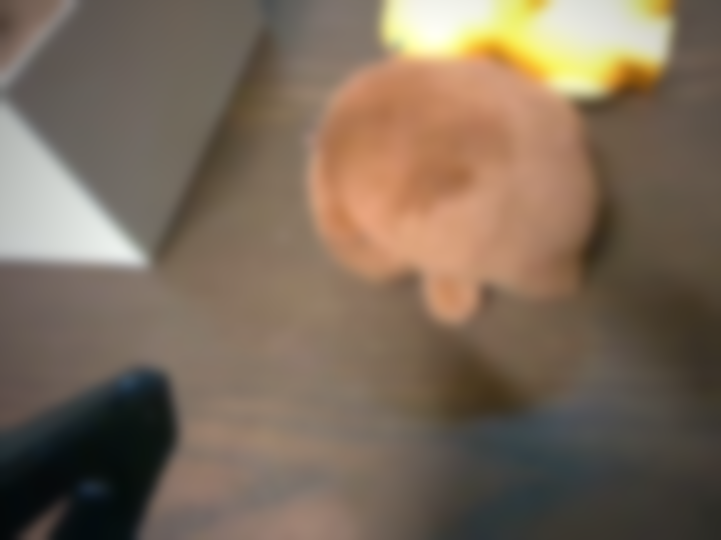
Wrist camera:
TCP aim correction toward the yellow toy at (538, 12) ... Right: 39 mm, up: 38 mm.
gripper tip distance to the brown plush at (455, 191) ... 102 mm.
